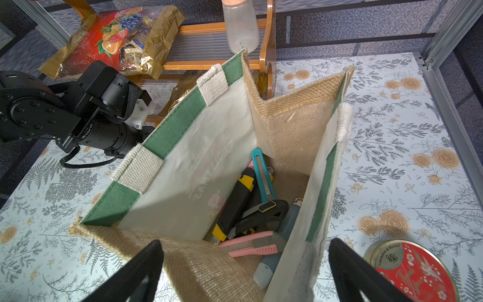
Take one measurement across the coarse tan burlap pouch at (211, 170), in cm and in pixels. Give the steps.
Physical span ≈ 18.3 cm
Edges: (129, 152), (332, 198)
Span in pixels = sqrt((332 - 129)^2 + (198 - 152)^2) = 208 px
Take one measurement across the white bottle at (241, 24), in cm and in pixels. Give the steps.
Physical span ≈ 5.7 cm
Edges: (226, 27), (256, 23)
Span in pixels = sqrt((256 - 226)^2 + (27 - 23)^2) = 30 px
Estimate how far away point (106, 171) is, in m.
0.461
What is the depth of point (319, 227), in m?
0.106
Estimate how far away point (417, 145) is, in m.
0.363
